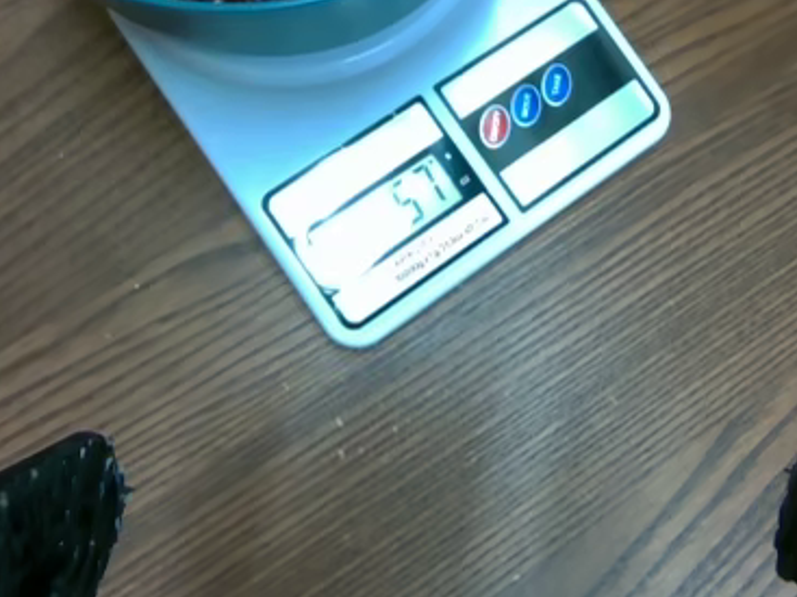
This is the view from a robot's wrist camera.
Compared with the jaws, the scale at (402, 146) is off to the left.
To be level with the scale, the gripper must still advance one hundred sixty-six millimetres.
